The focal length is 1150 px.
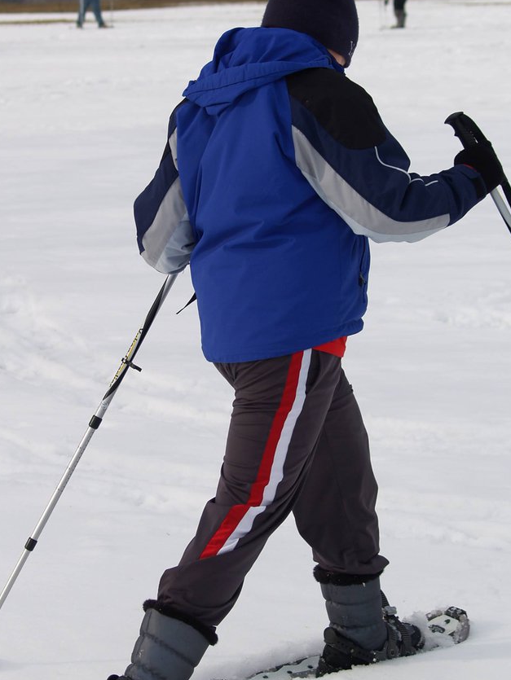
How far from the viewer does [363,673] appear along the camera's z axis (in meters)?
2.90

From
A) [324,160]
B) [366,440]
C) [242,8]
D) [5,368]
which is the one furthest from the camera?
[242,8]

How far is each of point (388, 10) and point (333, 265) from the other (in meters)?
24.5

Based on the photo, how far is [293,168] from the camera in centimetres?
246

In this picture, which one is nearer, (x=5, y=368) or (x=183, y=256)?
(x=183, y=256)

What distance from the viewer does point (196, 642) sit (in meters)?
2.53

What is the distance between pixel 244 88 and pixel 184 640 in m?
1.19

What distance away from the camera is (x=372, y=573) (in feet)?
9.47

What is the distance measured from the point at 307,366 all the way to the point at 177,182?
1.75 feet

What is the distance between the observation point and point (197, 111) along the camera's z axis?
8.32 feet

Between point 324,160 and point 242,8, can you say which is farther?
point 242,8

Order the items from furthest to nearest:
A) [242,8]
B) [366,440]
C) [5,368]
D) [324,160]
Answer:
[242,8] → [5,368] → [366,440] → [324,160]

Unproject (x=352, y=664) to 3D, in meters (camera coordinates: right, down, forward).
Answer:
(0.24, 0.82, 2.94)

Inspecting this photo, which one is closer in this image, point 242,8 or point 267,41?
point 267,41

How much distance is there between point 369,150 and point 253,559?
94 cm

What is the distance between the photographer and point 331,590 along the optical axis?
2.90 m

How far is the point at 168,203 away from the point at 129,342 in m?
3.05

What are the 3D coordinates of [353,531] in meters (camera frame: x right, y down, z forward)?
(0.24, 0.47, 2.83)

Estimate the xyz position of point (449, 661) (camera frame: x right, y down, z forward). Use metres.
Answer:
(0.49, 0.81, 2.93)

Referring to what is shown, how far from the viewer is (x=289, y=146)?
242 cm

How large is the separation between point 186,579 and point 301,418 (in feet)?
1.41

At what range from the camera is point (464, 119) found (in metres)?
2.74

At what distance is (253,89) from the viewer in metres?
2.44
